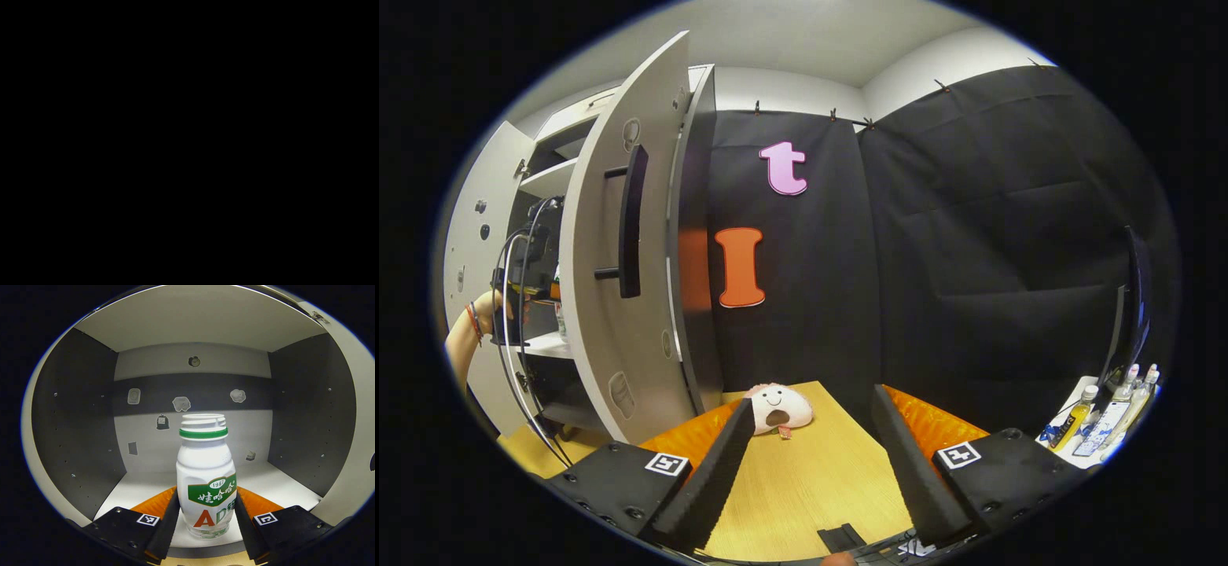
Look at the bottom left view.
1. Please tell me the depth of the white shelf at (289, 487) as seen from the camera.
19.5 cm
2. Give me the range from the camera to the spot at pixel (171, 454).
35.9 cm
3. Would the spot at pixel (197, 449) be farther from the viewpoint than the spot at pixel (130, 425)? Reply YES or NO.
NO
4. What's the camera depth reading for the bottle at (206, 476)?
7.8 cm
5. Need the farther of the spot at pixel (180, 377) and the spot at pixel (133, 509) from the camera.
the spot at pixel (180, 377)
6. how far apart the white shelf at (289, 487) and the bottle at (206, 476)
29.9 cm
